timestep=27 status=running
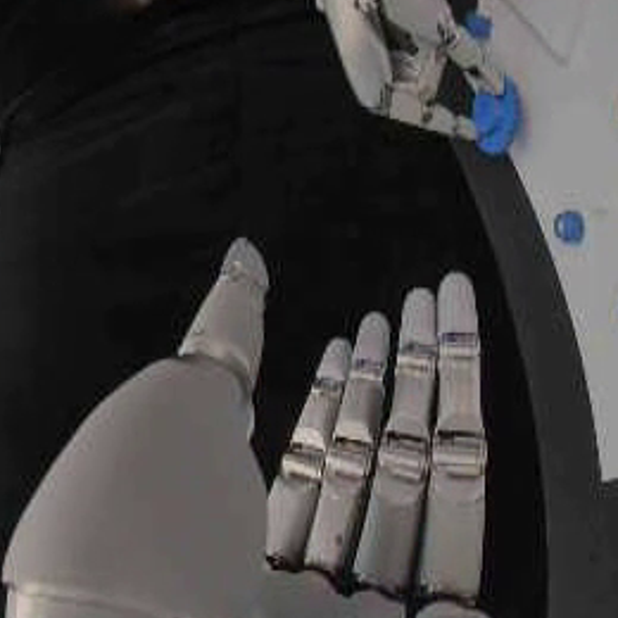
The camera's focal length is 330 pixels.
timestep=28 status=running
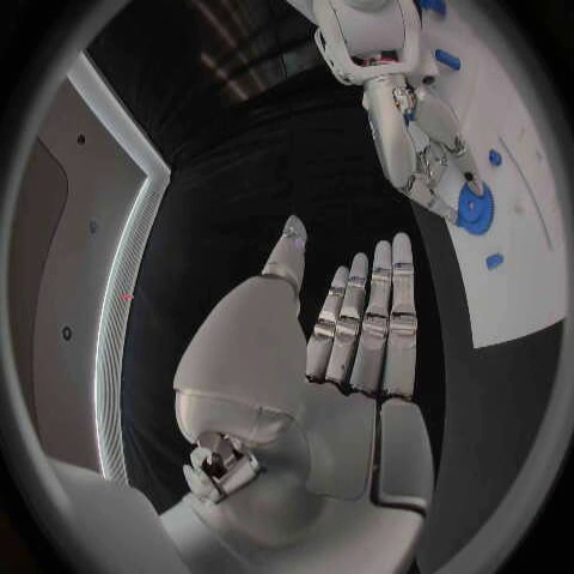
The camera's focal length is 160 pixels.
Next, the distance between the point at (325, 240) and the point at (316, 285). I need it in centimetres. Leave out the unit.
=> 16.3
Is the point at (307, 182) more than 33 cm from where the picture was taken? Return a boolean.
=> True
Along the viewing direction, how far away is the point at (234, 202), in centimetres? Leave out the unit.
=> 89.4
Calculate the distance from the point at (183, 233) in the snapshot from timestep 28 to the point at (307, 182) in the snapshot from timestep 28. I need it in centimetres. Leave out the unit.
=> 85.5
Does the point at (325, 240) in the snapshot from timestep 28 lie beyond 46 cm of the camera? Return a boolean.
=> True
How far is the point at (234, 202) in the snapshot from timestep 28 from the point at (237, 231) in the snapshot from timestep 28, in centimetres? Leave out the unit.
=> 19.3
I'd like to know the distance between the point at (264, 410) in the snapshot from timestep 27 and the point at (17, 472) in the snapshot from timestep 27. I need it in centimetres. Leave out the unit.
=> 65.8
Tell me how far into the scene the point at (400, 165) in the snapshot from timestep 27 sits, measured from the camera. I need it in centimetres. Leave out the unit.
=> 82.7
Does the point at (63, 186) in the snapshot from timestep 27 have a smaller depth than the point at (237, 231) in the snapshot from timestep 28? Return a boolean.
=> False
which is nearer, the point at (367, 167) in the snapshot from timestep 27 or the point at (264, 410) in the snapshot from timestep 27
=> point at (264, 410) in the snapshot from timestep 27
